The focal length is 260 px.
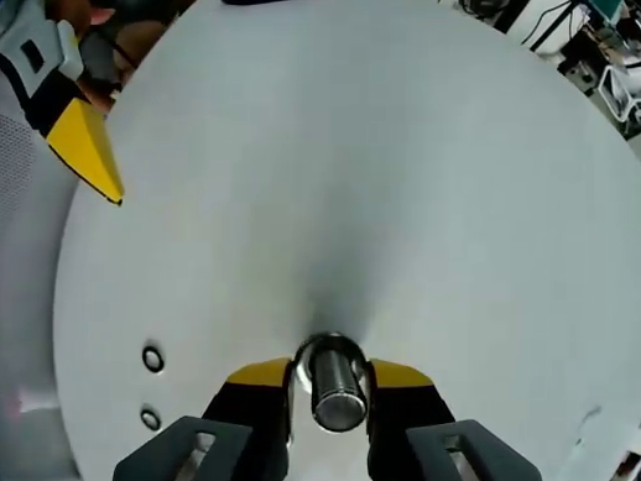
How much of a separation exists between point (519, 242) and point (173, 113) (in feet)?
0.887

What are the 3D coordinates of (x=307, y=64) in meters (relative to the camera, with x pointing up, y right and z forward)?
(0.132, -0.010, 0.165)

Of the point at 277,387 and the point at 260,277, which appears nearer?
the point at 277,387

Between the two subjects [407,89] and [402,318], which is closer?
[402,318]

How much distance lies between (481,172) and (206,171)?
0.611ft

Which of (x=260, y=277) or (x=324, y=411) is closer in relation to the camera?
(x=324, y=411)

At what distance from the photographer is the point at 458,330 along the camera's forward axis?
0.462ft

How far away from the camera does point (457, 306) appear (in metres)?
0.143

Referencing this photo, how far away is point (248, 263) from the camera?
0.471 feet

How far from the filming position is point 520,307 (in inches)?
5.66

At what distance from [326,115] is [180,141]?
0.101 m

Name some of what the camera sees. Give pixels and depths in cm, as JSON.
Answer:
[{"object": "large bolt", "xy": [338, 393], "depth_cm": 7.3}]

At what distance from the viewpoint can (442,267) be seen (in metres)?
0.146

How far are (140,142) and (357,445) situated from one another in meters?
0.260

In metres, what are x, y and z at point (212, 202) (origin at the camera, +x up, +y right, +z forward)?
(0.023, -0.065, 0.148)

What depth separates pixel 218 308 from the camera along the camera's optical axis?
139mm

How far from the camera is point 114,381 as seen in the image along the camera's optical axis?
0.420 feet

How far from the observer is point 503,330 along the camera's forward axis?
0.463 ft
